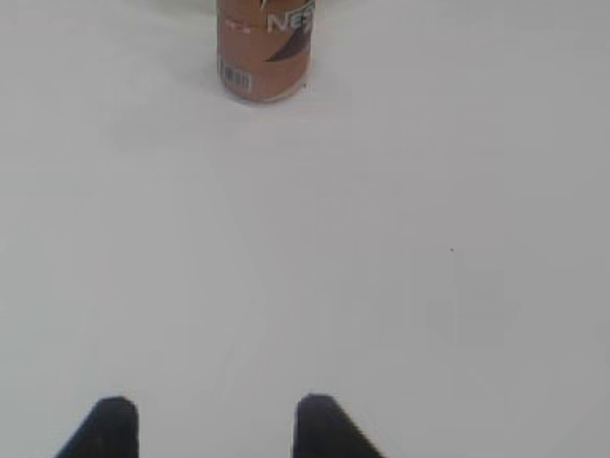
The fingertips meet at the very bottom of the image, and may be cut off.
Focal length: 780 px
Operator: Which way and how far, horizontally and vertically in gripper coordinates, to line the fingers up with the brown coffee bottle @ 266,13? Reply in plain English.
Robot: To line the gripper up with the brown coffee bottle @ 266,13 in its own frame, it should move 3.2 cm right and 3.8 cm up.
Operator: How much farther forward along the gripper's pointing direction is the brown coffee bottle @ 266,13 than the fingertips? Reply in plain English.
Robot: Along the gripper's pointing direction, the brown coffee bottle @ 266,13 lies ahead of the fingertips by 35.3 cm.
